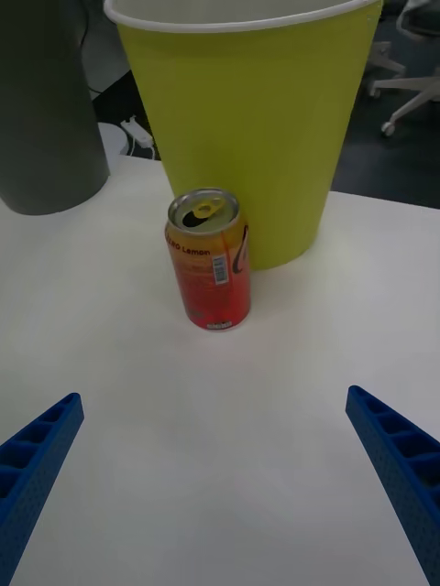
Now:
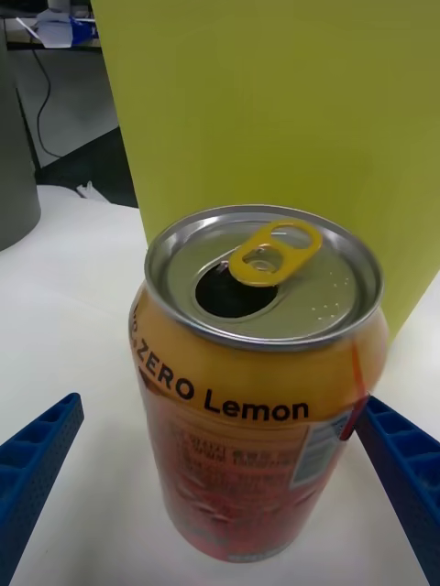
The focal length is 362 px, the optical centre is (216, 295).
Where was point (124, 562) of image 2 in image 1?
[167, 332]
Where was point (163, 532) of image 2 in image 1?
[183, 324]
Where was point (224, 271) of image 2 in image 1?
[191, 214]
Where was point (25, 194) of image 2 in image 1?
[100, 160]
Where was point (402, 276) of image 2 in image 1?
[292, 211]
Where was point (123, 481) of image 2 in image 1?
[166, 307]
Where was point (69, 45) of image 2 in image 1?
out of view
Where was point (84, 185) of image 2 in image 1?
[127, 120]
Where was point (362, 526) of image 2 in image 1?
[269, 324]
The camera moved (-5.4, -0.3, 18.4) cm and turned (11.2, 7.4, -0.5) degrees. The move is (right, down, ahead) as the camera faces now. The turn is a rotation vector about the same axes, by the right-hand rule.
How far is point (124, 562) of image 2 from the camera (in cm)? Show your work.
Match in image 1: (167, 332)
Lens distortion: too large to triangulate
Estimated depth ≈ 13.5 cm
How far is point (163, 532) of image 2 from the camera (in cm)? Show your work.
Match in image 1: (183, 324)
Lens distortion: small
With the camera's turn undone = (183, 324) rotated by (-11.2, -7.4, 0.5) degrees = (132, 398)
Parallax in y = 398 − 532 = -134 px
Pixels from centre = 398 − 295 = 103 px
Depth = (focal length × move down − pixels from centre × move ahead) / parallax = (362 × (-0.3) − 103 × 18.4) / (-134) = (-108.6 − 1895.2) / (-134) = -2003.8 / (-134) = 15.0 cm
